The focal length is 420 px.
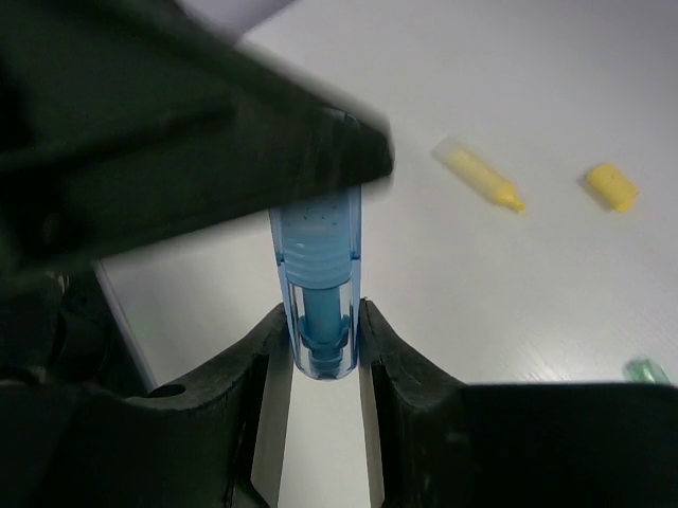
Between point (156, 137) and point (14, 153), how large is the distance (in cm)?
2.6

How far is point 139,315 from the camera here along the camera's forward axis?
15.98 inches

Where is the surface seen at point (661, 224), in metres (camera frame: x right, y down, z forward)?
(0.274, -0.028, 0.354)

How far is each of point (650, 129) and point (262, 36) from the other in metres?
0.439

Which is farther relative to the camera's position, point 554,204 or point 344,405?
point 554,204

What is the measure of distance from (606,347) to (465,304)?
0.112 meters

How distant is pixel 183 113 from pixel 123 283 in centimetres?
39.0

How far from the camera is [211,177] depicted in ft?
0.297

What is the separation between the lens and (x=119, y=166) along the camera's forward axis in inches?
3.50

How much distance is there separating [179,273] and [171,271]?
0.010 meters

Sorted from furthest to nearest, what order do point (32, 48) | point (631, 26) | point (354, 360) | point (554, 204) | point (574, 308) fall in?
point (631, 26) > point (554, 204) > point (574, 308) > point (354, 360) > point (32, 48)

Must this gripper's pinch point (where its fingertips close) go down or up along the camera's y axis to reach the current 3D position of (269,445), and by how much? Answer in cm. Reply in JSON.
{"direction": "down", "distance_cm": 2.3}

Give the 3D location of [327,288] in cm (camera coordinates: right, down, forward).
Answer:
(-0.4, 0.9, 12.5)

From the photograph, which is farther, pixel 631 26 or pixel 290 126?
pixel 631 26

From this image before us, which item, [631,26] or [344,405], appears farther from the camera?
[631,26]

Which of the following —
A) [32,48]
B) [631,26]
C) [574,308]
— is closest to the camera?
[32,48]

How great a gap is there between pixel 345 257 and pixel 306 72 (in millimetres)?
423

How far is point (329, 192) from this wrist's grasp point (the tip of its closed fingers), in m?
0.066

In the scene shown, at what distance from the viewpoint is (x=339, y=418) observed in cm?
34.1

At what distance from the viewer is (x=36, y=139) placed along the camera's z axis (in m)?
0.085

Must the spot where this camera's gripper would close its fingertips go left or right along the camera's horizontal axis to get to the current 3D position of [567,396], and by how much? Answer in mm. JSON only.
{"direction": "right", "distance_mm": 23}

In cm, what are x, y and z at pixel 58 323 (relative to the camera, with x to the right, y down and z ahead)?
(-21.7, 5.1, 31.9)

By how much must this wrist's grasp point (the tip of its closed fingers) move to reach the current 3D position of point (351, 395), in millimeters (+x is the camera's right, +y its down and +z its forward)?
(13, 95, 196)

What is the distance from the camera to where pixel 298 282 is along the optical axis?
124 mm

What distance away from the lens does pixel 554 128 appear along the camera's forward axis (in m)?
0.405

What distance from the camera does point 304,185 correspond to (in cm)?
9.1

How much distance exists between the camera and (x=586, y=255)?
35.6 centimetres
